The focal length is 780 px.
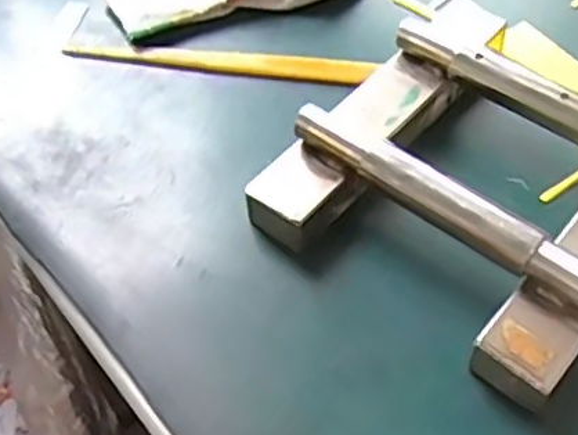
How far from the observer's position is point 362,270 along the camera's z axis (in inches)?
15.74

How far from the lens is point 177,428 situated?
349 millimetres

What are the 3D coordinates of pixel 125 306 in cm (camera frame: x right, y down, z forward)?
(-8.2, 4.5, 39.4)

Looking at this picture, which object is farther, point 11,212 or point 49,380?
point 49,380

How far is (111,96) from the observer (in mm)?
486

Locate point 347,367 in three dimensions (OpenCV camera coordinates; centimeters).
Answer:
(2.8, 7.0, 36.6)

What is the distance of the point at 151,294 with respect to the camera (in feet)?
1.304

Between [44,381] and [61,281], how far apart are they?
0.327 m

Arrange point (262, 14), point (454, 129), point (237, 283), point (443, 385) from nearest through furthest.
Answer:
point (443, 385) < point (237, 283) < point (454, 129) < point (262, 14)

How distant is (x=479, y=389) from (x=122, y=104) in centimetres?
27.1

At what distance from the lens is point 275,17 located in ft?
1.749

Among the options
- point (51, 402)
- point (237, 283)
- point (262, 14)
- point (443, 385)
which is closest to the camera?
point (443, 385)

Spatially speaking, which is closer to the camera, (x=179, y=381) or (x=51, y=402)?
(x=179, y=381)

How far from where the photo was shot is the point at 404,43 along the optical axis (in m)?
0.450

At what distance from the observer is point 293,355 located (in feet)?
1.220

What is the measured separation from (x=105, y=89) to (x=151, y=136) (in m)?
0.050

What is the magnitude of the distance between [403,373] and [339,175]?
0.109m

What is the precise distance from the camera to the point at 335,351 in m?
0.372

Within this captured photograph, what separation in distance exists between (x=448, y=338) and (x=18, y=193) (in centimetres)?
25.1

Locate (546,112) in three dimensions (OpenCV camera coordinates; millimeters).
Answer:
(134, -54, 401)

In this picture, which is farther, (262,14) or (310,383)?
(262,14)

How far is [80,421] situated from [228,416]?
1.217ft

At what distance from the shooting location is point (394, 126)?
0.426 meters
